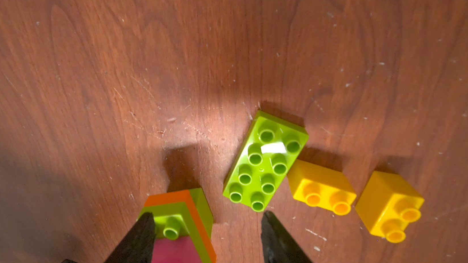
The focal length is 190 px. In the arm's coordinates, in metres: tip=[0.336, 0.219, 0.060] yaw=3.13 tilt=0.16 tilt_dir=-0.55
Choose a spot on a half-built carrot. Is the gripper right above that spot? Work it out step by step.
Half-built carrot: at (178, 207)
Where the gripper would land: (221, 164)
Error right in the picture ~ -0.023 m
Error up in the picture ~ -0.011 m
Picture right, in the arm's axes = (cos(yaw), sin(yaw)) = (cos(3.13), sin(3.13)) = (-1.000, 0.012)
Picture up, in the arm's axes = (-sin(yaw), cos(yaw)) = (-0.012, -1.000)
Move = error right * picture right + error up * picture up = -0.023 * (-1.000, 0.012) + (-0.011) * (-0.012, -1.000) = (0.023, 0.011) m
Target = tip + move = (0.336, 0.219) + (0.023, 0.011) = (0.359, 0.230) m
Distance to move = sqrt(0.023**2 + 0.011**2) = 0.025 m
Lined up (within 0.02 m)? 0.025 >= 0.02, so no
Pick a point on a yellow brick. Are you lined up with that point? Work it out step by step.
Yellow brick: at (322, 187)
Where the gripper would land: (221, 164)
Error right in the picture ~ 0.061 m
Error up in the picture ~ 0.006 m (as if seen from straight overhead; perspective puts the point's pixel below the landing spot)
Picture right, in the arm's axes = (cos(yaw), sin(yaw)) = (cos(3.13), sin(3.13)) = (-1.000, 0.012)
Picture up, in the arm's axes = (-sin(yaw), cos(yaw)) = (-0.012, -1.000)
Move = error right * picture right + error up * picture up = 0.061 * (-1.000, 0.012) + 0.006 * (-0.012, -1.000) = (-0.061, -0.005) m
Target = tip + move = (0.336, 0.219) + (-0.061, -0.005) = (0.275, 0.214) m
Distance to move = sqrt((-0.061)**2 + (-0.005)**2) = 0.061 m
Lined up (within 0.02 m)? 0.061 >= 0.02, so no
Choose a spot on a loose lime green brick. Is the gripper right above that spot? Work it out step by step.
Loose lime green brick: at (266, 160)
Where the gripper would land: (221, 164)
Error right in the picture ~ 0.029 m
Error up in the picture ~ 0.014 m
Picture right, in the arm's axes = (cos(yaw), sin(yaw)) = (cos(3.13), sin(3.13)) = (-1.000, 0.012)
Picture up, in the arm's axes = (-sin(yaw), cos(yaw)) = (-0.012, -1.000)
Move = error right * picture right + error up * picture up = 0.029 * (-1.000, 0.012) + 0.014 * (-0.012, -1.000) = (-0.029, -0.014) m
Target = tip + move = (0.336, 0.219) + (-0.029, -0.014) = (0.307, 0.205) m
Distance to move = sqrt((-0.029)**2 + (-0.014)**2) = 0.032 m
Lined up (within 0.02 m)? 0.032 >= 0.02, so no
